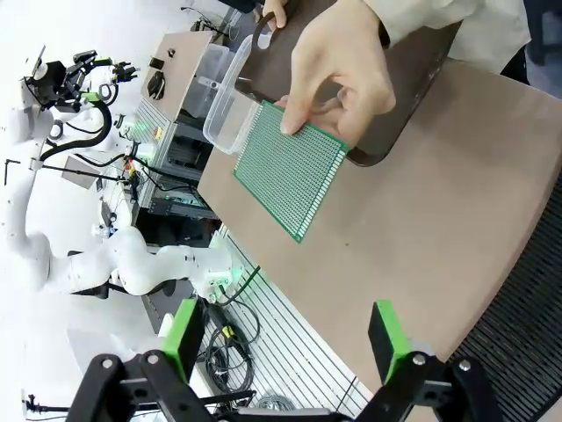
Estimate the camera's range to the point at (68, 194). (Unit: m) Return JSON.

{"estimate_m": 2.764}

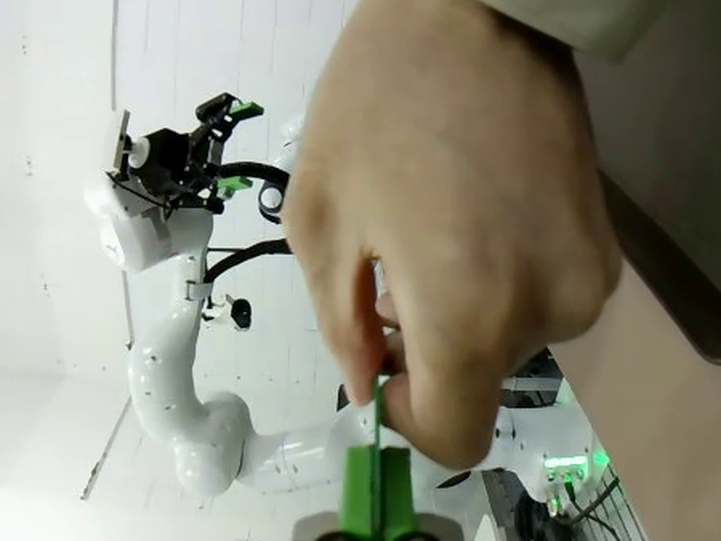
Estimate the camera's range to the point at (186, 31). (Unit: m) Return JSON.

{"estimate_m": 2.805}

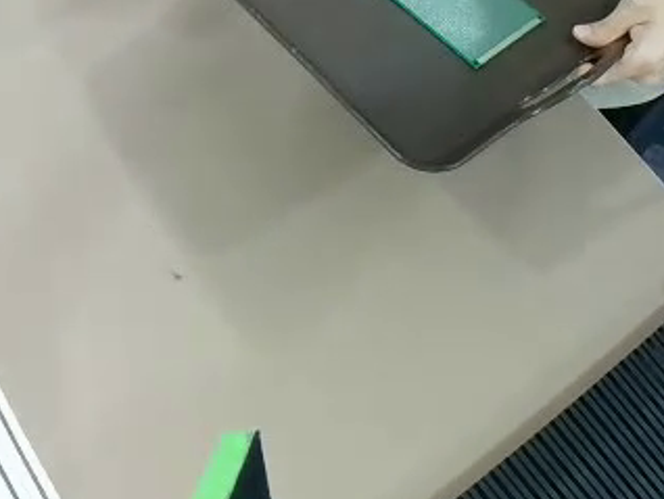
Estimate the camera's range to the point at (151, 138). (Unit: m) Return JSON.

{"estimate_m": 0.680}

